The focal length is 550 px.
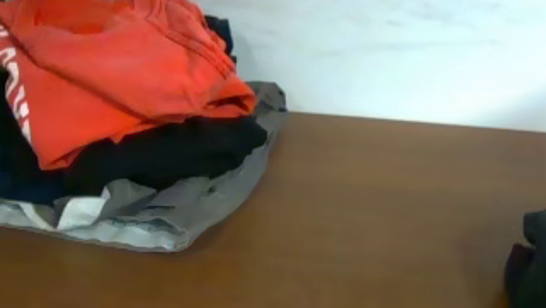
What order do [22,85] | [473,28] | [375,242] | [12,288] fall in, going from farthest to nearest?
[473,28], [375,242], [22,85], [12,288]

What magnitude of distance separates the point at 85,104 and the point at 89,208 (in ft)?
0.242

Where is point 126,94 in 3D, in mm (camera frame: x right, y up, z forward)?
(-101, 40, 375)

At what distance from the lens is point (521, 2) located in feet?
1.861

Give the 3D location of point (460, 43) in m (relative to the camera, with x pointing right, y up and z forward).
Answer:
(0.192, 0.114, 0.590)

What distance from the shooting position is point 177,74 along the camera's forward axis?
15.52 inches

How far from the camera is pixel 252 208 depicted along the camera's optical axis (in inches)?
17.82

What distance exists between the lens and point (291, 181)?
1.630 feet

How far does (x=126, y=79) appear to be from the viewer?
0.378 m

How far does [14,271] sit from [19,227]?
0.054 meters

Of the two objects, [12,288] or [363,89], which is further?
[363,89]

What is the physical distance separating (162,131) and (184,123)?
1.8 centimetres

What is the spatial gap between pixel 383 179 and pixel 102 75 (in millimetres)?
266

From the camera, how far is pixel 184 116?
389mm

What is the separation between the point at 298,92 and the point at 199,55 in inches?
8.81

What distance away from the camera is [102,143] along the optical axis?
384 mm

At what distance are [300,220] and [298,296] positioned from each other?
90 millimetres

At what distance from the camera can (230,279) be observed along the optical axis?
37.2cm

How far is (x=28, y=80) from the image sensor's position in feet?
1.275

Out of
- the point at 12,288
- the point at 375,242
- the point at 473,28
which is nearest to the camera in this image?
the point at 12,288

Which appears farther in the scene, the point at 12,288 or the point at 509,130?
the point at 509,130

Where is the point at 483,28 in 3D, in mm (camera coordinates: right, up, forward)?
(213, 127, 581)
